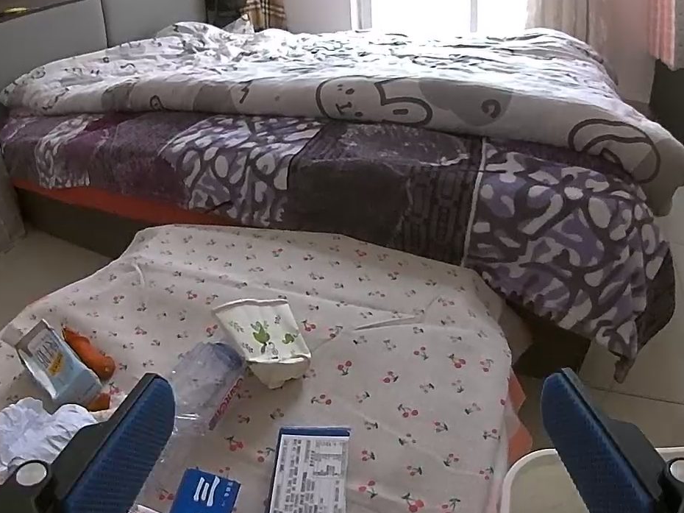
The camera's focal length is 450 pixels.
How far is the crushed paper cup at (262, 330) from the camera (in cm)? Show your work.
Real size ~ 8.5 cm
Opposite edges: (246, 299), (288, 379)
Size in pixels = sqrt((288 - 246)**2 + (379 - 299)**2) = 90 px
Distance = focal length * real size / size in pixels = 450 * 8.5 / 90 = 42.5 cm
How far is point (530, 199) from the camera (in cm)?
53.8
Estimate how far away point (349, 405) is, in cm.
38.7
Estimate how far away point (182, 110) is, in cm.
94.8
